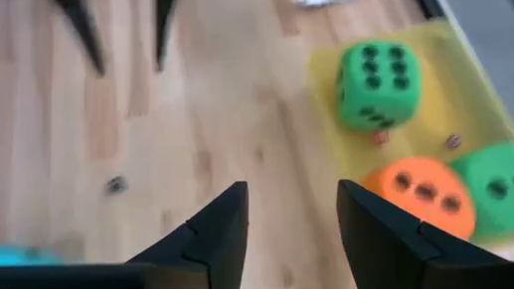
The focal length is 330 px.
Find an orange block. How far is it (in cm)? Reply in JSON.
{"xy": [417, 182], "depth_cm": 29.1}
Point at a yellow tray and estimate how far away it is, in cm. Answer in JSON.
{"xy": [461, 110], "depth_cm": 41.2}
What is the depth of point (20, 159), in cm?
40.0
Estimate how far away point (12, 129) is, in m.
0.416
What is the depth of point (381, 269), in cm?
7.5
